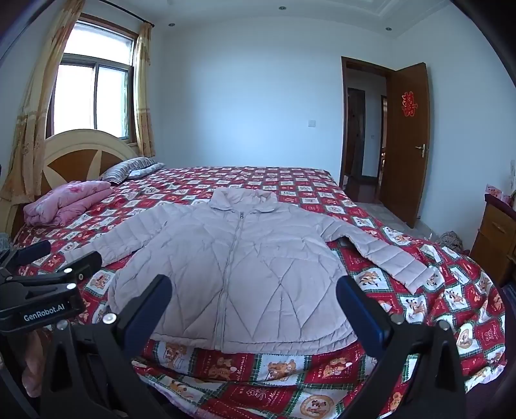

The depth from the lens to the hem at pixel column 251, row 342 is 10.5in.
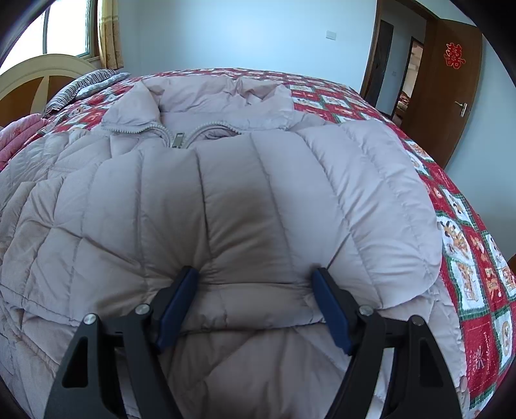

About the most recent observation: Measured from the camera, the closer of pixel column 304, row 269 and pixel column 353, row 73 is pixel column 304, row 269.
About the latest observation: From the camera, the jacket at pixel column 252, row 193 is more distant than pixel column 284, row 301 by 1.1in.
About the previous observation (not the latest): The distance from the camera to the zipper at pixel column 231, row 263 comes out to 16.7in.
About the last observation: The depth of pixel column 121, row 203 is 4.3in.
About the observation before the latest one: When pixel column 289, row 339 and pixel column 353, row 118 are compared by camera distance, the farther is pixel column 353, row 118.
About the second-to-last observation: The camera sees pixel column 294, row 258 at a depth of 16.0in.
